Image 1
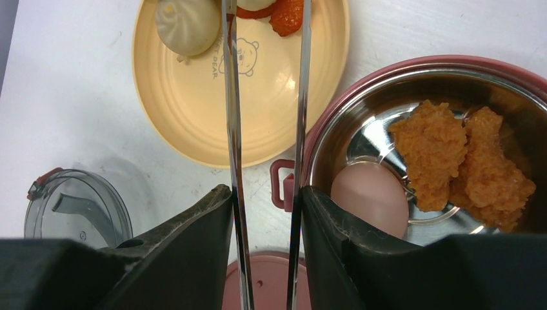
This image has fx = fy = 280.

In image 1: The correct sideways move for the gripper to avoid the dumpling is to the right.
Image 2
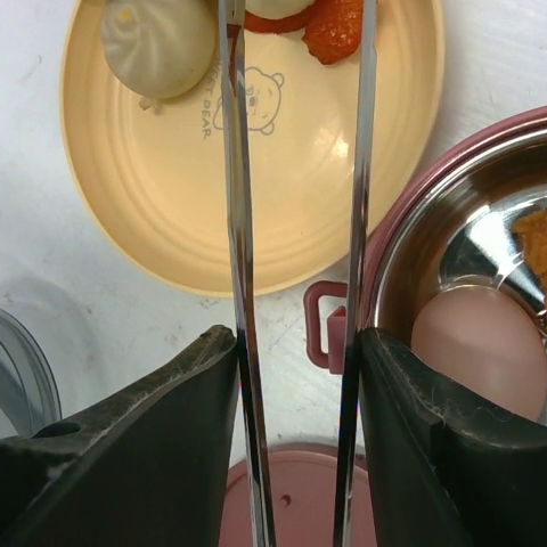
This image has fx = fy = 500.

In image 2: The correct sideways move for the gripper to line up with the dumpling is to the left.
